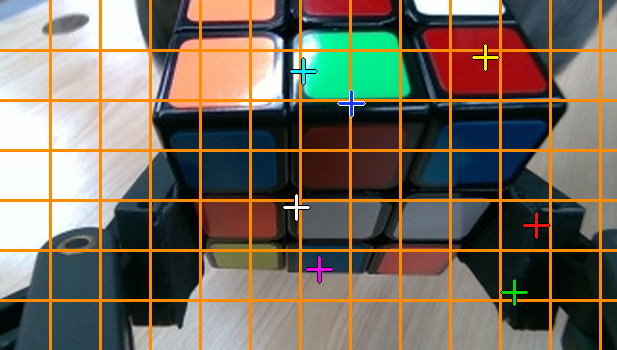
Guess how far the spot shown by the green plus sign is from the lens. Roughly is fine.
The spot shown by the green plus sign sits about 8 cm away.

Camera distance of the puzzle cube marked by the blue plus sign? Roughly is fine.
I'd say 6 cm.

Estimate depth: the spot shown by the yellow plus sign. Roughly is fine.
It's 7 cm away.

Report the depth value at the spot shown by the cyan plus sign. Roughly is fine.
Maybe 7 cm.

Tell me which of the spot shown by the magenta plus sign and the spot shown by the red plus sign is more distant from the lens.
The spot shown by the magenta plus sign is farther.

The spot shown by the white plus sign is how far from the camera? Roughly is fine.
The camera is 8 cm from the spot shown by the white plus sign.

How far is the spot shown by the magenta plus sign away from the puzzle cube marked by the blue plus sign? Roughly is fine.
That's roughly 5 cm.

